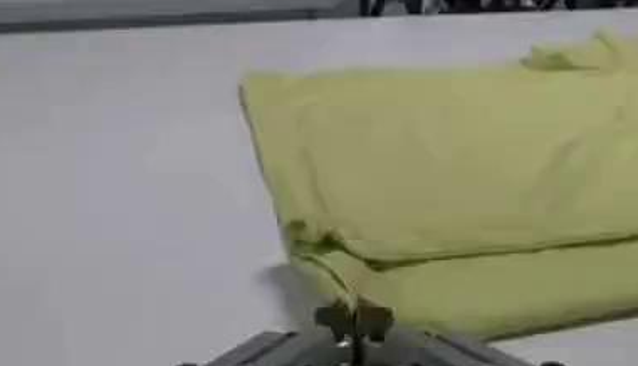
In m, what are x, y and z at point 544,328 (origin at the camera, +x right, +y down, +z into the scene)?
(0.100, 0.064, 0.245)

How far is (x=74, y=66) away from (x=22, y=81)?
49mm

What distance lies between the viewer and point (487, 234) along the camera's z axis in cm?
29.1

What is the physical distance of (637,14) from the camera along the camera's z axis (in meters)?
0.722

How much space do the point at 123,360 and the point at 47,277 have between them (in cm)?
7.1

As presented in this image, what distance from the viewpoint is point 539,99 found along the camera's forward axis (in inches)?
17.79

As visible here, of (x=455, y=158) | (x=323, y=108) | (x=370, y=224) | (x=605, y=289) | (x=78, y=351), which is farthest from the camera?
(x=323, y=108)

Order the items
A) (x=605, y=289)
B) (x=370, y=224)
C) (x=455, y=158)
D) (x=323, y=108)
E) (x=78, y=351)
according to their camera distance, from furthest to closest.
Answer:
(x=323, y=108)
(x=455, y=158)
(x=370, y=224)
(x=605, y=289)
(x=78, y=351)

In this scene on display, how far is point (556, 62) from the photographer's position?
52.6cm

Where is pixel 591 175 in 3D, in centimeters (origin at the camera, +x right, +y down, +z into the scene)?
(17.2, -0.5, 34.8)

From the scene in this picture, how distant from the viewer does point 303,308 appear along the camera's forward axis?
0.818 feet

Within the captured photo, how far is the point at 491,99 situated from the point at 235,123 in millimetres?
206

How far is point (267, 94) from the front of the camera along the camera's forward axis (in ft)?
1.444

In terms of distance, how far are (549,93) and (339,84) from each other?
176 millimetres

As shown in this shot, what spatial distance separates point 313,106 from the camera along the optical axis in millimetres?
424

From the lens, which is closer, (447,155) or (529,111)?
(447,155)

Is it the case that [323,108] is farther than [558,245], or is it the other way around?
[323,108]

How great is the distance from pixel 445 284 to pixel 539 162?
0.482ft

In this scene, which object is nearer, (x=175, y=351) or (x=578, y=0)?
(x=175, y=351)

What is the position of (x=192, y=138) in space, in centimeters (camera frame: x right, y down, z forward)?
(-8.9, -3.1, 39.1)

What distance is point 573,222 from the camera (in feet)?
0.992

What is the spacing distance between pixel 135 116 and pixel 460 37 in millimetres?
369

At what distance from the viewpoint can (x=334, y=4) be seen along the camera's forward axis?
3.549ft
